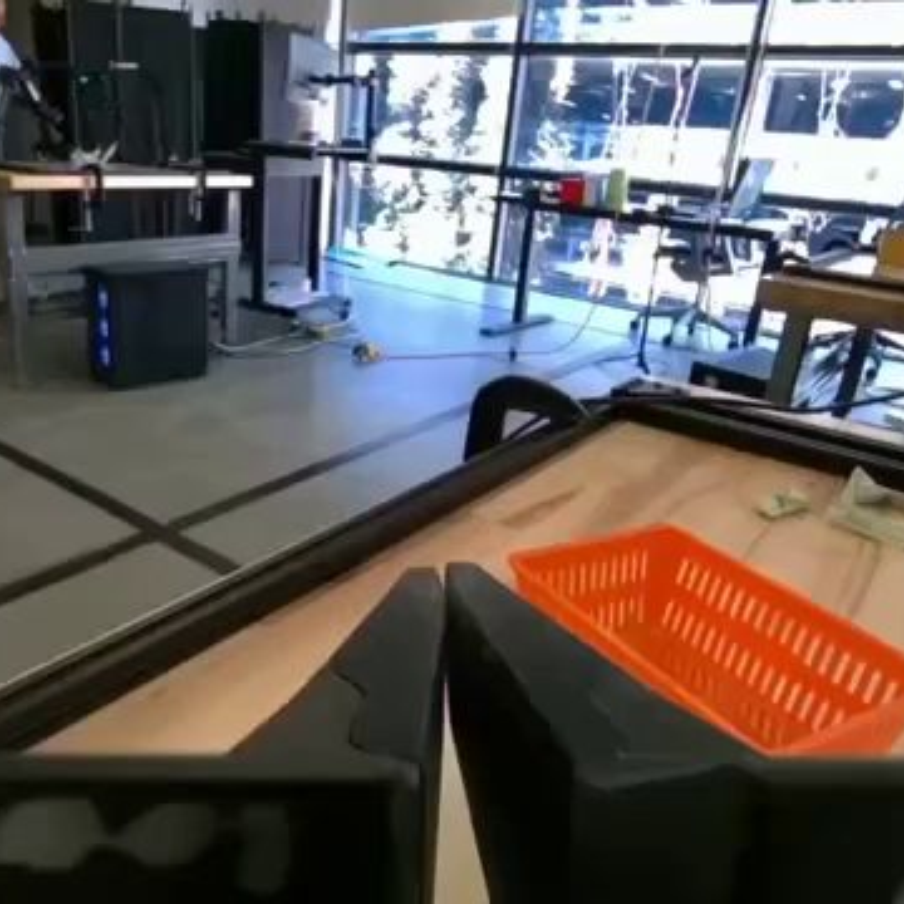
The forward offset of the orange bin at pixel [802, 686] from the gripper's fingertips along the gripper's axis is 214 millimetres.
In the left-right direction, the orange bin is displaced from the claw by 183 millimetres right.
